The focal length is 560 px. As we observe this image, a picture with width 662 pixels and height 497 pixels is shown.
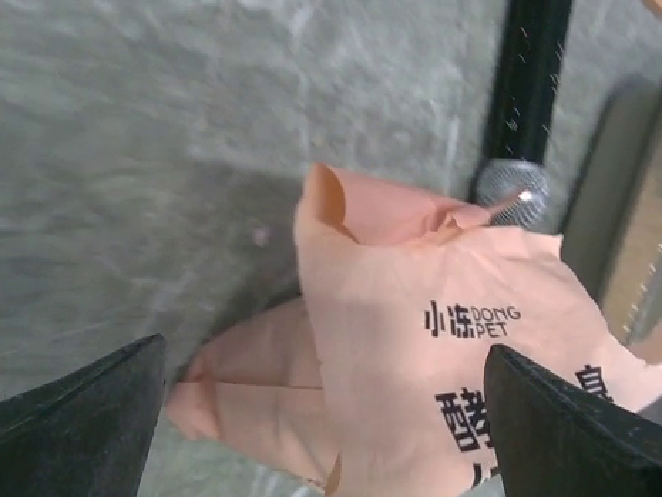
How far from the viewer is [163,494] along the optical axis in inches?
11.86

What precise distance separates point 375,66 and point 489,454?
0.238 meters

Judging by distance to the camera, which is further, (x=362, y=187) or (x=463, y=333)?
(x=463, y=333)

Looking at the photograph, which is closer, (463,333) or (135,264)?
(463,333)

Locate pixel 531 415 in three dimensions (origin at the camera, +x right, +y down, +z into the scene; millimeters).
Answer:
(39, 33, 106)

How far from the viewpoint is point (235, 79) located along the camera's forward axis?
0.287 metres

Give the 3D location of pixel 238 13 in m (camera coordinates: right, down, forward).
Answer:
(-0.045, -0.115, 0.282)

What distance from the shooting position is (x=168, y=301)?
0.935ft

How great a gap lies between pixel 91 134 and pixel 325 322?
0.149 metres

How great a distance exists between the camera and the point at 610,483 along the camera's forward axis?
7.4 centimetres

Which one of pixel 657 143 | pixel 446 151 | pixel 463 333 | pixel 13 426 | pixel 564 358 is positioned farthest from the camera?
pixel 657 143

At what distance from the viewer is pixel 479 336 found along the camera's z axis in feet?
0.723

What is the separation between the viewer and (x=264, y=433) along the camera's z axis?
26.2 centimetres

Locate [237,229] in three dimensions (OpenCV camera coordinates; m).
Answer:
(-0.050, -0.010, 0.302)

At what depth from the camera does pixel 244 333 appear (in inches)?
11.37

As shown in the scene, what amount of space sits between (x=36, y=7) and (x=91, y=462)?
198mm

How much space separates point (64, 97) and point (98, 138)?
0.069ft

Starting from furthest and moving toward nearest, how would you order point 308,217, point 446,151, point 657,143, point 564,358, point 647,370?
point 657,143
point 446,151
point 647,370
point 564,358
point 308,217

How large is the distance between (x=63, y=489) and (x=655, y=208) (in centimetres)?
46.3

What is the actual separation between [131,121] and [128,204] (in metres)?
0.038

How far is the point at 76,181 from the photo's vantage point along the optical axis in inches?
9.81

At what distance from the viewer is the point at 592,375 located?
239 millimetres

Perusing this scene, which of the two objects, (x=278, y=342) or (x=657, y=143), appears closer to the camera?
(x=278, y=342)
